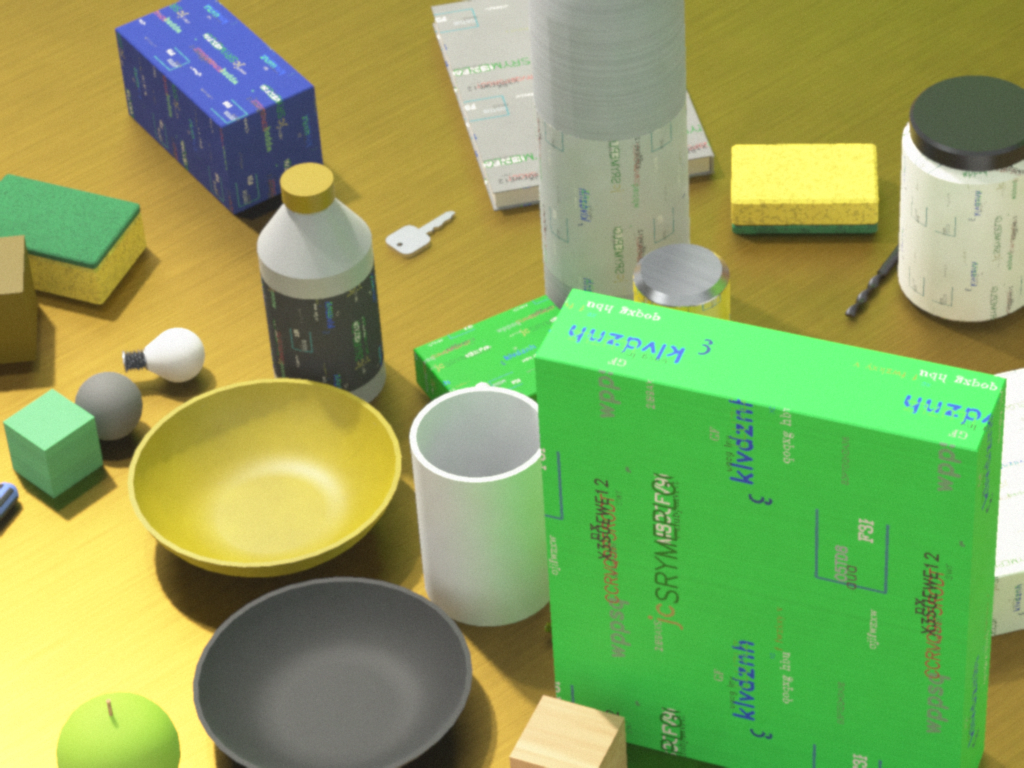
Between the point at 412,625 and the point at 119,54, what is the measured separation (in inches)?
20.94

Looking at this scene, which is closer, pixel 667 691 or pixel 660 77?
pixel 667 691

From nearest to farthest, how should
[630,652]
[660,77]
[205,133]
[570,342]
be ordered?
[570,342] < [630,652] < [660,77] < [205,133]

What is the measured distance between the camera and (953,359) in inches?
76.78

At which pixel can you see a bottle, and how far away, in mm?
[321,288], 1878 mm

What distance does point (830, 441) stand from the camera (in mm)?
1541

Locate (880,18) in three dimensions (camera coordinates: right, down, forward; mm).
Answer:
(247, -245, 2209)

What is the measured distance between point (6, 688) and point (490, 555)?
0.897 ft

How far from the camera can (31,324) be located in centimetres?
198.8

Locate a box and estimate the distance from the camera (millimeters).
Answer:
(768, 539), 1599 millimeters

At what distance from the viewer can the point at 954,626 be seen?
5.220 feet

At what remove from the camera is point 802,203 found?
6.654ft

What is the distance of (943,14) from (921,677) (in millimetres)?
710

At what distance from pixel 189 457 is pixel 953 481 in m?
0.536

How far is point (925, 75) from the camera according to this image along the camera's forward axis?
216.0 cm

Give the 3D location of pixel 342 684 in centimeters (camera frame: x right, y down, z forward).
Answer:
(-9.1, 16.2, 177.5)

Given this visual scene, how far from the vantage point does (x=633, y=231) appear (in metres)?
1.917

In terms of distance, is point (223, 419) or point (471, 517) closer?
point (471, 517)

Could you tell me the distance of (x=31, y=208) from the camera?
204.8cm
